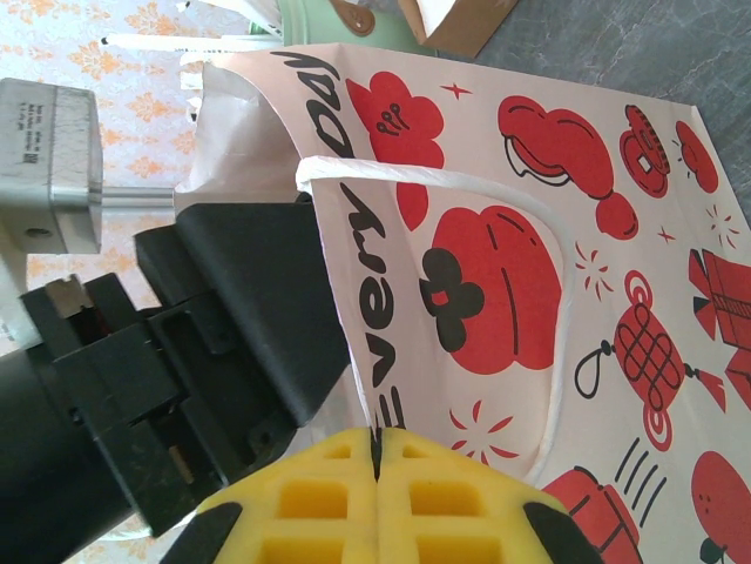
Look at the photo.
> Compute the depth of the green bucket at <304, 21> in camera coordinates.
approx. 37.2 centimetres
